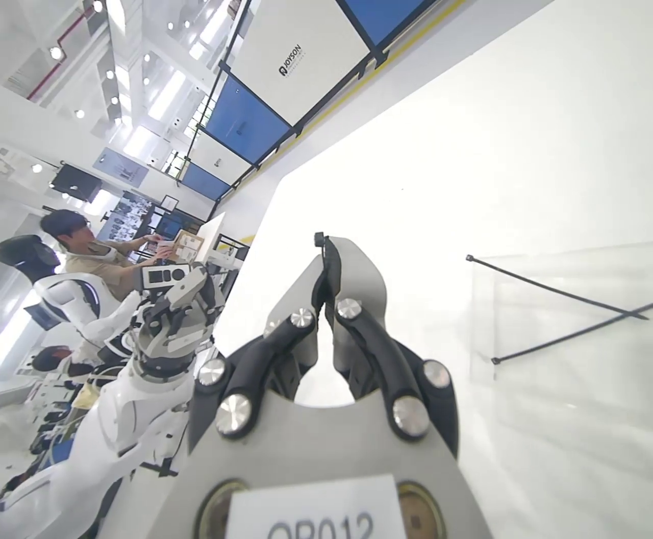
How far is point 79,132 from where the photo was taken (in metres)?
3.758

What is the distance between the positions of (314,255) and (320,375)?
0.218 m

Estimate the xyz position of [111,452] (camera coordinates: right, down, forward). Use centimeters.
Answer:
(-29.3, 26.1, 30.0)

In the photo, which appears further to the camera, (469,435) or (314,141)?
(314,141)

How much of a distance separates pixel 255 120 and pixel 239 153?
2.617 feet

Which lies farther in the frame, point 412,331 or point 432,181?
point 432,181

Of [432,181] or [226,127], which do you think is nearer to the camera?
[432,181]

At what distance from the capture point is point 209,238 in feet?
5.199

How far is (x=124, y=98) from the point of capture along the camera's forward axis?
450.6 centimetres

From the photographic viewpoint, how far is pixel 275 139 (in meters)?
3.259

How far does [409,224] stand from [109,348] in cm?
194.7

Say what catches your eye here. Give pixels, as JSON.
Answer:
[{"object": "clear plastic sheet", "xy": [561, 398]}]

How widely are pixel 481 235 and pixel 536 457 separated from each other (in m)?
0.177

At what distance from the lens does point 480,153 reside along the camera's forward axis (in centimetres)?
27.1

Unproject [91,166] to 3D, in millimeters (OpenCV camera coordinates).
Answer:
(-4065, -1539, 3839)

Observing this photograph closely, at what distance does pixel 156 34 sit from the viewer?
4.075 meters

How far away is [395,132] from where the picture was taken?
1.381 feet

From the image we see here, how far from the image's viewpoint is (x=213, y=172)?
419.7 cm
